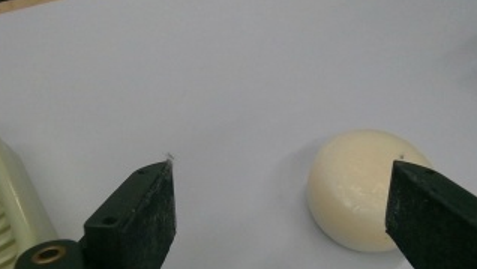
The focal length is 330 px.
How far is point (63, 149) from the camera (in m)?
0.214
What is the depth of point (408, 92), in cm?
26.3
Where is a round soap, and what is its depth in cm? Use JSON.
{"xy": [350, 175], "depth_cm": 16.7}
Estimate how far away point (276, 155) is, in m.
0.217
